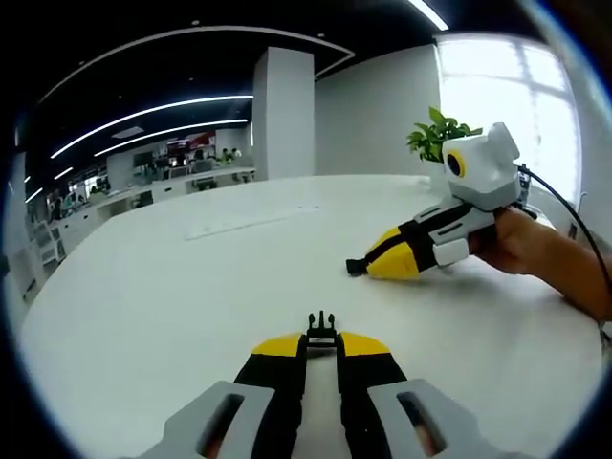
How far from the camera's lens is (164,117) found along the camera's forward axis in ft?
10.64

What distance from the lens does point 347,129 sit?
10.143 ft

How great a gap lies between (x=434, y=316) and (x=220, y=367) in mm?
158

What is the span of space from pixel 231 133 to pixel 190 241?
557.3 cm

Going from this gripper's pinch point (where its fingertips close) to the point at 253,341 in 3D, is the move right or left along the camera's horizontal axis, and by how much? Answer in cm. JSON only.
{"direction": "left", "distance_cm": 3.9}

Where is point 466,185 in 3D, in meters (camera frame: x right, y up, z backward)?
(0.137, 0.047, -0.140)

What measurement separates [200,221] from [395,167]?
2.71m

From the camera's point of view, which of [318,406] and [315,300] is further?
[315,300]

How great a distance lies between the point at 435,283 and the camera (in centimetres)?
17.2

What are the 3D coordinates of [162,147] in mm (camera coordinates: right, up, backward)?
(-3845, 2295, -3661)

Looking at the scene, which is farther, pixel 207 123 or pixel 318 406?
pixel 207 123

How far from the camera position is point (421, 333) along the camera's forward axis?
11.8cm

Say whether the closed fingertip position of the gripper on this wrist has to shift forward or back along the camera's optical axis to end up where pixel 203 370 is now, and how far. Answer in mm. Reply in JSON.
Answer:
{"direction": "back", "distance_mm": 31}

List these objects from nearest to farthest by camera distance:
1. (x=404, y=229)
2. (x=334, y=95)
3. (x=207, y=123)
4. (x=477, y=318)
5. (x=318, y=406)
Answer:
(x=318, y=406) < (x=477, y=318) < (x=404, y=229) < (x=334, y=95) < (x=207, y=123)

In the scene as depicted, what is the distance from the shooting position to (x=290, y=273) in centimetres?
20.1

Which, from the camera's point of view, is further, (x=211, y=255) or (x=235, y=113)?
(x=235, y=113)

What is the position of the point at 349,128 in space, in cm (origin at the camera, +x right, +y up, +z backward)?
(60.4, 186.5, -304.6)

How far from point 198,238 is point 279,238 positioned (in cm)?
13.4

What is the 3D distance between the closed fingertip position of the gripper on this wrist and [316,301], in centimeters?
3.7

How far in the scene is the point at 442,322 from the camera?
0.12m

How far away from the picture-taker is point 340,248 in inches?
9.82

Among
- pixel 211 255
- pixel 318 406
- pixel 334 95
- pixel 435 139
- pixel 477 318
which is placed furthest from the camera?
pixel 334 95

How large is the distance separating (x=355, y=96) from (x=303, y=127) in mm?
1210

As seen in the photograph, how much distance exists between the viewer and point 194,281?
181 mm

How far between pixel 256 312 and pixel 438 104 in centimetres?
270.3

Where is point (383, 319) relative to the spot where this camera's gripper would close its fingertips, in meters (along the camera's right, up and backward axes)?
(0.055, -0.011, -0.013)

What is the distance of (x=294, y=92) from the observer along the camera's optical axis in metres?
2.25
